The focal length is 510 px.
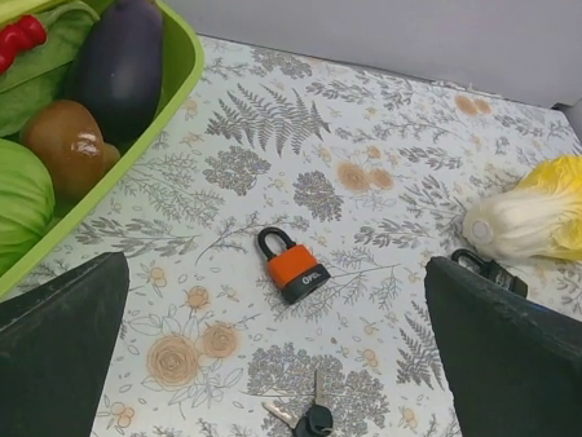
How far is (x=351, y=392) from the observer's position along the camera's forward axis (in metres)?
0.436

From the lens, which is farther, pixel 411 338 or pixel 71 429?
pixel 411 338

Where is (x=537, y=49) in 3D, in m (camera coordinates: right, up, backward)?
(0.372, 0.255, -0.763)

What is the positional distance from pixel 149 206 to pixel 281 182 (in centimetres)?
14.1

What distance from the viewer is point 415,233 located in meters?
0.569

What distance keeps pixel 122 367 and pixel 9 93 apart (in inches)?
8.80

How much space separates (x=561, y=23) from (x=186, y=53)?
573mm

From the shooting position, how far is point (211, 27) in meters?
0.600

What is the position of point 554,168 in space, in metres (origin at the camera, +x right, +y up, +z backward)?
(0.319, 0.061, -0.617)

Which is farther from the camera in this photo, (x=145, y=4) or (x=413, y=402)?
(x=413, y=402)

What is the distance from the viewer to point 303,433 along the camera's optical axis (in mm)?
394

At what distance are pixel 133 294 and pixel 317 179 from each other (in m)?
0.235

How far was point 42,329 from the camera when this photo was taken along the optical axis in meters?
0.097

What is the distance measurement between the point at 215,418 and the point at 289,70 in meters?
0.410

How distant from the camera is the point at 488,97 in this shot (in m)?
0.798

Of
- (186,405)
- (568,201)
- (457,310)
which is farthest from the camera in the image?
(568,201)

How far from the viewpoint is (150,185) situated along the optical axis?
449 millimetres

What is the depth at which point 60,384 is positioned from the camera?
0.106 metres

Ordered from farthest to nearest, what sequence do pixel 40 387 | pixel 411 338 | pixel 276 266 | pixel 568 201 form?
1. pixel 568 201
2. pixel 411 338
3. pixel 276 266
4. pixel 40 387

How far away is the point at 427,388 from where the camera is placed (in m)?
0.472

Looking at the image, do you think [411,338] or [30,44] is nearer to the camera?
[30,44]

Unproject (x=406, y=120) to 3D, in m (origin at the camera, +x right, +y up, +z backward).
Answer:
(0.152, 0.129, -0.668)

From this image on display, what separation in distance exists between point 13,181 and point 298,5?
0.419 m
